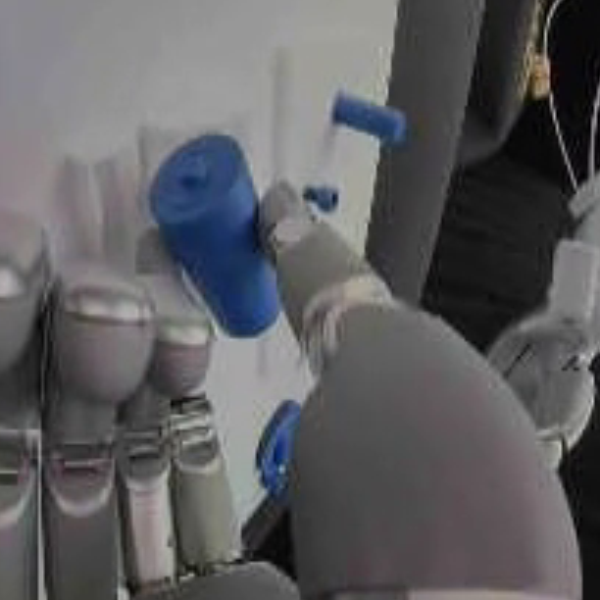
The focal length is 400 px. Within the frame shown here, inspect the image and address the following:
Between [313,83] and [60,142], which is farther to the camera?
[313,83]

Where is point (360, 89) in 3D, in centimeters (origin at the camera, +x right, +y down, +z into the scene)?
(4.3, -11.5, 25.7)

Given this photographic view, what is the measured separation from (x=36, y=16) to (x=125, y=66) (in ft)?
0.111

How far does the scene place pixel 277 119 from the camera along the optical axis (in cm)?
19.1

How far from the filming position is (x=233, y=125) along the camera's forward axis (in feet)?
0.548

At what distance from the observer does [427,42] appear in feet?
1.181

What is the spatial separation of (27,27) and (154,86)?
1.95 inches

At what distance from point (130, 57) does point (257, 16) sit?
0.066 m

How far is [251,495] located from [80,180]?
0.285m

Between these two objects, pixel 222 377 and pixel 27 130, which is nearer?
pixel 27 130

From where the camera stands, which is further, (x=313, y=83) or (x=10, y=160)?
(x=313, y=83)

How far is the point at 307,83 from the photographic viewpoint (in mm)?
202

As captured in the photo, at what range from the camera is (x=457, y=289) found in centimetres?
144.3

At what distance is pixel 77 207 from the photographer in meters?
0.117

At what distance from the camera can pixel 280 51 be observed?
0.177m

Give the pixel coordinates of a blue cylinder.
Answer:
[216,225]

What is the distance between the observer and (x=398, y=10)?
281 mm

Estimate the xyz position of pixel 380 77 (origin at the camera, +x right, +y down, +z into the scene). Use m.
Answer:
(0.064, -0.135, 0.282)
